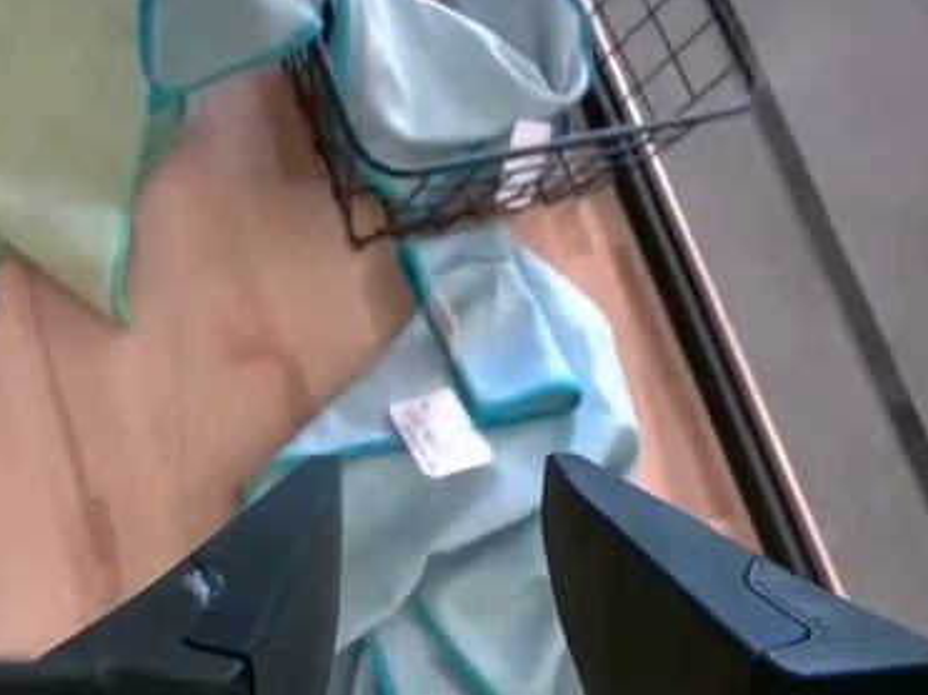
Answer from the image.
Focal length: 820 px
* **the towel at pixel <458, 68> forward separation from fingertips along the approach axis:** 38 centimeters
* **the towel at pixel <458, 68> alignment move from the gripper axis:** 3 centimeters to the right, 5 centimeters up
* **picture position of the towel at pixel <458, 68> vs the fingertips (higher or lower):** higher
